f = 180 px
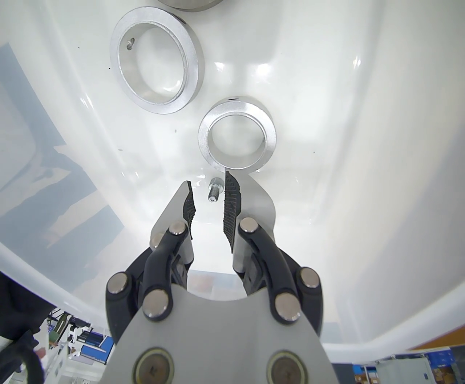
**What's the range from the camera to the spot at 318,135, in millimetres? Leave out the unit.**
113

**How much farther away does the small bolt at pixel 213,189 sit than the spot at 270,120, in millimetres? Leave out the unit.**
37

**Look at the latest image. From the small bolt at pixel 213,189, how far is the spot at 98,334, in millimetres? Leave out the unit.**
6532

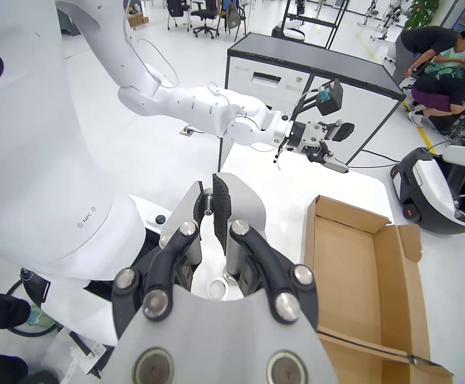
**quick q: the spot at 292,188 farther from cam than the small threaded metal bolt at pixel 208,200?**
Yes

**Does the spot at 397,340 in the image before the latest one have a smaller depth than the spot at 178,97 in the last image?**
Yes

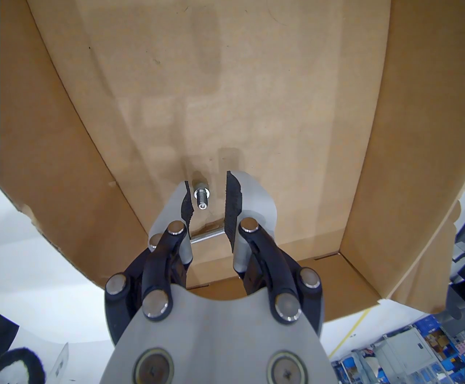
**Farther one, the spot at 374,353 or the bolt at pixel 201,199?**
spot at 374,353

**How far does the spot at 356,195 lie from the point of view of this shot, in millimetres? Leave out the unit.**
162

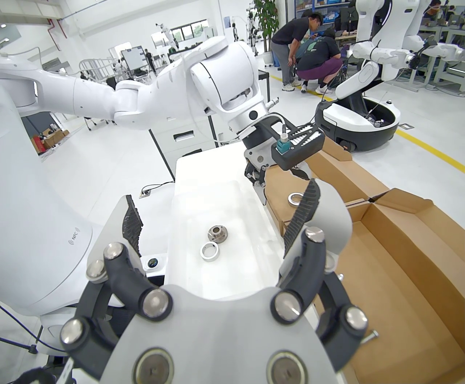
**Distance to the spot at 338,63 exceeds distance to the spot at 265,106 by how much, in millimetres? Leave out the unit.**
2290

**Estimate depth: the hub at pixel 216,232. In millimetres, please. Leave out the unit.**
488

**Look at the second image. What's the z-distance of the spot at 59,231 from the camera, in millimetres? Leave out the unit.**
258

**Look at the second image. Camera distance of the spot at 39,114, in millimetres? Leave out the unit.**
185

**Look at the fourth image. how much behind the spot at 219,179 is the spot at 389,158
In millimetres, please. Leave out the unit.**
814

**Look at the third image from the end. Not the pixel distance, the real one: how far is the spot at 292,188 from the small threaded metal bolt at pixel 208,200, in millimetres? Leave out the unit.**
512

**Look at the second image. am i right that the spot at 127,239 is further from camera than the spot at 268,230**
No

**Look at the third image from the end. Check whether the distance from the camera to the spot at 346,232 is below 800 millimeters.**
Yes

